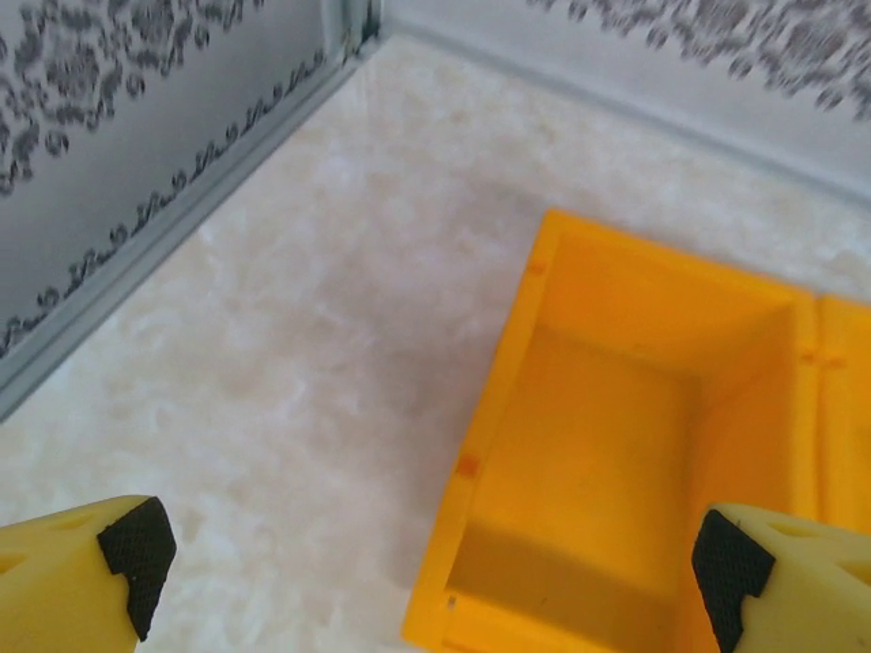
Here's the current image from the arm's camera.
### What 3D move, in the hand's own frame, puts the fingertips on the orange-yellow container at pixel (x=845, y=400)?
155 millimetres to the right, 38 millimetres down, 98 millimetres forward

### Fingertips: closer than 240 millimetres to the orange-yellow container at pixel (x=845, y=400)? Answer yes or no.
Yes

